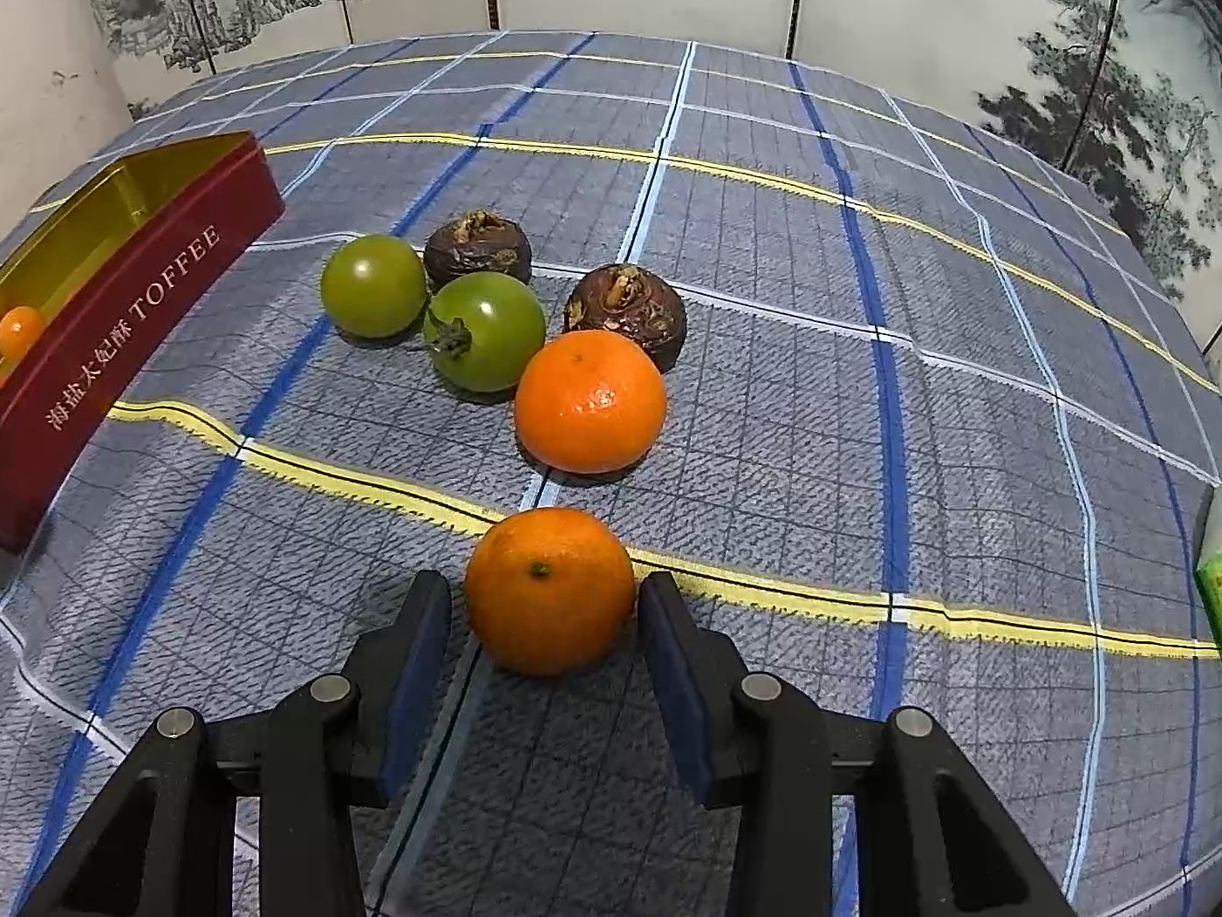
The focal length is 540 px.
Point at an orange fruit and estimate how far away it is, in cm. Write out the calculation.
Position in the image: (548, 581)
Endpoints: (464, 591), (633, 591)
Span in pixels = 633 - 464 = 169 px
Actual span ~ 3.6 cm
Depth = focal length * actual span / span in pixels = 540 * 3.6 / 169 = 11.5 cm
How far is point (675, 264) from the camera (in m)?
0.202
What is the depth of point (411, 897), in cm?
8.8
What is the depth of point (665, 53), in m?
0.395
